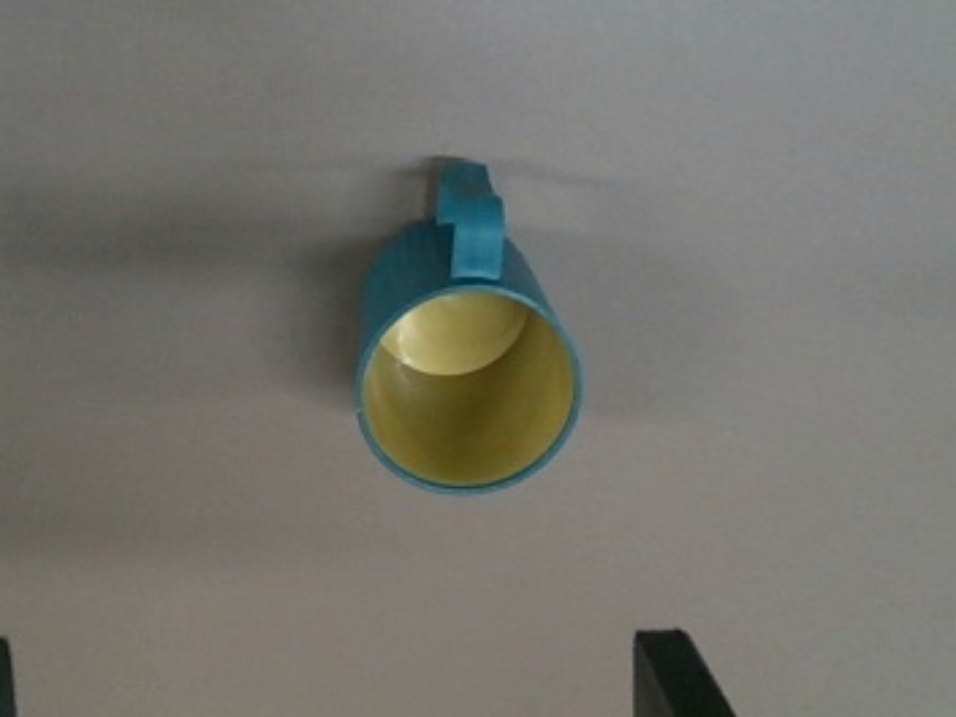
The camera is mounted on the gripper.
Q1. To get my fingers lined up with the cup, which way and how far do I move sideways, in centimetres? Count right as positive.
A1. +4.4

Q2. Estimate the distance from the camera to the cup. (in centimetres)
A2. 46.5

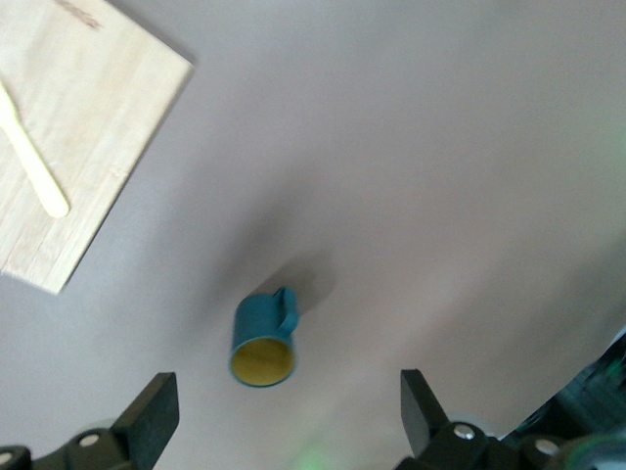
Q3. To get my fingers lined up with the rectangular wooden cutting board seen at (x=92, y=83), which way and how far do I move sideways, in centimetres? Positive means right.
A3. -20.4

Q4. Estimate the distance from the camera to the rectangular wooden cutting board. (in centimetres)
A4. 36.5

